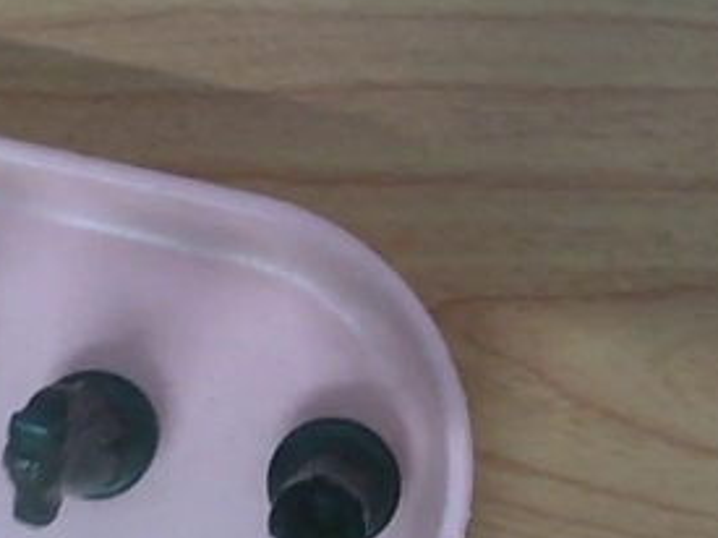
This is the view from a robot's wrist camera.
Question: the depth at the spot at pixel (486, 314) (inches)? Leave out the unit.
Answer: 5.5

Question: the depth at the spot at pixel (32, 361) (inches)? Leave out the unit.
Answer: 5.5

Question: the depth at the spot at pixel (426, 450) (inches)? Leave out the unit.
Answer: 5.3

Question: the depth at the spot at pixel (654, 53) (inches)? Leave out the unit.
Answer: 5.5

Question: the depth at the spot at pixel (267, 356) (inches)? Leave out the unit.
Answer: 5.4

